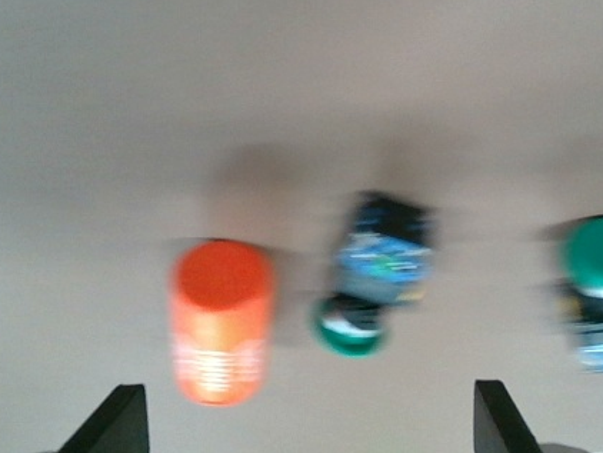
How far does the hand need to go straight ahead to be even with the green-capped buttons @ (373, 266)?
3.0 inches

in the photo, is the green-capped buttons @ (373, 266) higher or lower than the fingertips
higher

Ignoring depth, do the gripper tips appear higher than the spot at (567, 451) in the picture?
yes

